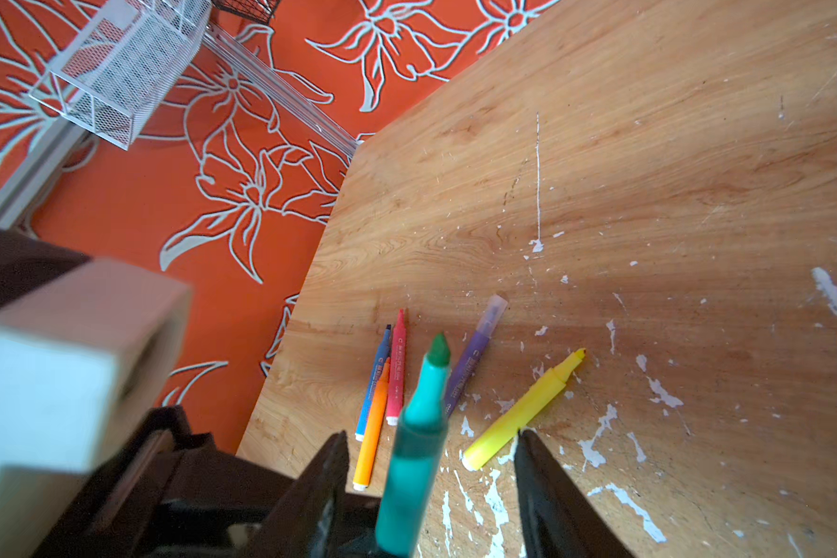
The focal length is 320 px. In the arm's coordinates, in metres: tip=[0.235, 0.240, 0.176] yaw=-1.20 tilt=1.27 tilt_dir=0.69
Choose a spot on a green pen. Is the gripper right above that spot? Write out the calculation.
Green pen: pixel (419, 443)
Spot straight below the gripper: (428, 446)
Offset right in the image ≈ 0.001 m
Offset up in the image ≈ 0.001 m
Image right, in the arm's axes = (cos(yaw), sin(yaw)) = (cos(-1.20), sin(-1.20)) = (0.362, -0.932)
Image up, in the arm's axes = (-sin(yaw), cos(yaw)) = (0.932, 0.362)
Move = offset right × image right + offset up × image up = 0.001 × (0.362, -0.932) + 0.001 × (0.932, 0.362) = (0.001, -0.001) m
Goal = tip + move = (0.235, 0.240) + (0.001, -0.001) = (0.236, 0.239) m
Length of the move = √(0.001² + (-0.001)²) = 0.001 m
Lined up (within 0.02 m)? 0.001 < 0.02, so yes
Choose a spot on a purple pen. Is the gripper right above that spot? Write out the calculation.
Purple pen: pixel (498, 303)
Spot straight below the gripper: (428, 446)
Offset right in the image ≈ -0.058 m (as if seen from straight overhead; perspective puts the point's pixel right of the landing spot)
Offset up in the image ≈ 0.135 m
Image right, in the arm's axes = (cos(yaw), sin(yaw)) = (cos(-1.20), sin(-1.20)) = (0.362, -0.932)
Image up, in the arm's axes = (-sin(yaw), cos(yaw)) = (0.932, 0.362)
Move = offset right × image right + offset up × image up = -0.058 × (0.362, -0.932) + 0.135 × (0.932, 0.362) = (0.105, 0.103) m
Goal = tip + move = (0.235, 0.240) + (0.105, 0.103) = (0.340, 0.343) m
Length of the move = √(0.105² + 0.103²) = 0.147 m
Lined up (within 0.02 m)? 0.147 ≥ 0.02, so no
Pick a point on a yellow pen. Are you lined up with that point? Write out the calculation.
Yellow pen: pixel (545, 389)
Spot straight below the gripper: (428, 446)
Offset right in the image ≈ -0.031 m (as if seen from straight overhead; perspective puts the point's pixel right of the landing spot)
Offset up in the image ≈ 0.056 m
Image right, in the arm's axes = (cos(yaw), sin(yaw)) = (cos(-1.20), sin(-1.20)) = (0.362, -0.932)
Image up, in the arm's axes = (-sin(yaw), cos(yaw)) = (0.932, 0.362)
Move = offset right × image right + offset up × image up = -0.031 × (0.362, -0.932) + 0.056 × (0.932, 0.362) = (0.041, 0.049) m
Goal = tip + move = (0.235, 0.240) + (0.041, 0.049) = (0.276, 0.289) m
Length of the move = √(0.041² + 0.049²) = 0.064 m
Lined up (within 0.02 m)? 0.064 ≥ 0.02, so no
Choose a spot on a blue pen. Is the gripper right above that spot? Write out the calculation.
Blue pen: pixel (384, 342)
Spot straight below the gripper: (428, 446)
Offset right in the image ≈ -0.220 m
Offset up in the image ≈ 0.153 m
Image right, in the arm's axes = (cos(yaw), sin(yaw)) = (cos(-1.20), sin(-1.20)) = (0.362, -0.932)
Image up, in the arm's axes = (-sin(yaw), cos(yaw)) = (0.932, 0.362)
Move = offset right × image right + offset up × image up = -0.220 × (0.362, -0.932) + 0.153 × (0.932, 0.362) = (0.063, 0.260) m
Goal = tip + move = (0.235, 0.240) + (0.063, 0.260) = (0.298, 0.500) m
Length of the move = √(0.063² + 0.260²) = 0.268 m
Lined up (within 0.02 m)? 0.268 ≥ 0.02, so no
